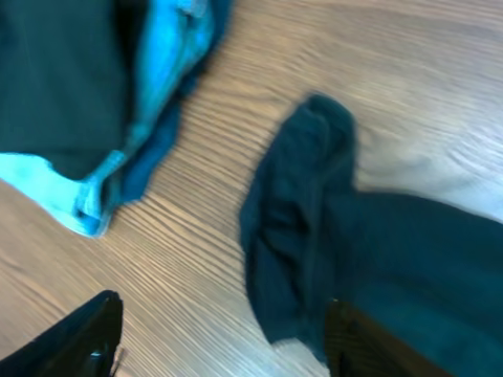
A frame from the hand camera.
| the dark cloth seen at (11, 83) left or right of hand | left |
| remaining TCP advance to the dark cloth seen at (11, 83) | 7in |
